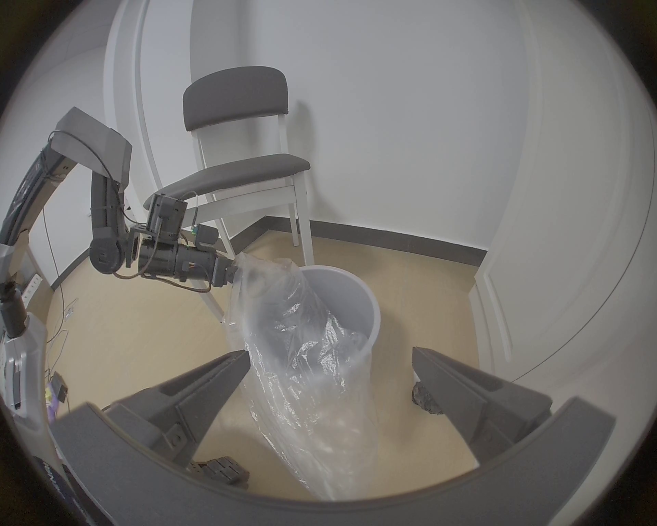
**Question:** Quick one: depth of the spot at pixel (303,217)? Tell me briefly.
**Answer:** It's about 42.0cm away.

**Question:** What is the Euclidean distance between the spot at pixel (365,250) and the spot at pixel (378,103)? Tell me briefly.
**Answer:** My estimate is 61.5cm.

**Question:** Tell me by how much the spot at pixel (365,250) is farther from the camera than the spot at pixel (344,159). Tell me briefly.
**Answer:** Around 16.3cm, I think.

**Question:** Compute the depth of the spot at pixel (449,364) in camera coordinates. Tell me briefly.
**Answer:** 6.4cm, roughly.

